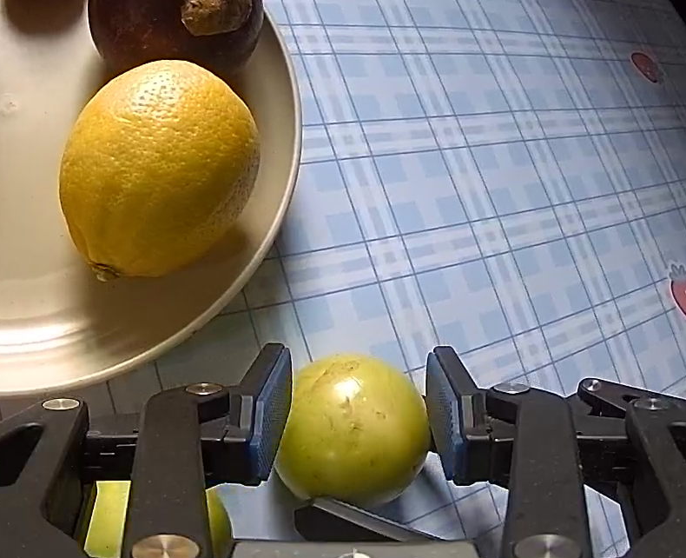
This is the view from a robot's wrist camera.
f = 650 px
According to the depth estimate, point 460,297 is 9.3 in from the camera.
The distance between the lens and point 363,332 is 8.5 in.
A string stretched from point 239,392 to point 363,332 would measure 4.1 in.
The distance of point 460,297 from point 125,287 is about 4.7 in.
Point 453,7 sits 11.6 in from the camera.
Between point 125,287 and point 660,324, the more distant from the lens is point 660,324.
